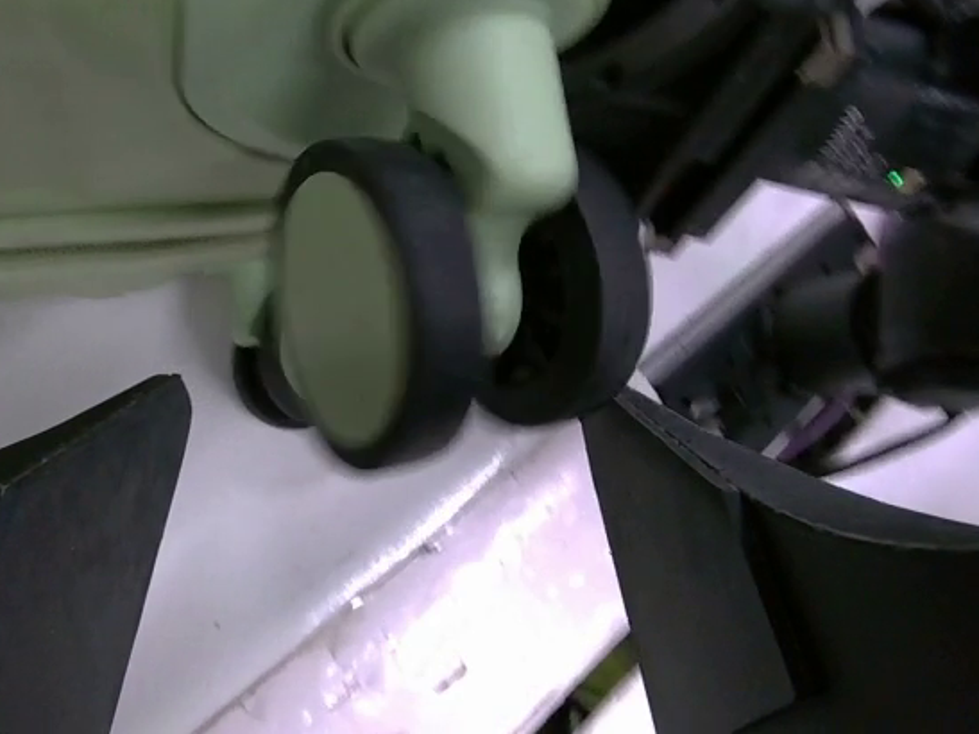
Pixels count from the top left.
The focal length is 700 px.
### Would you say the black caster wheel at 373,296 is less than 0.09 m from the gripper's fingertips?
Yep.

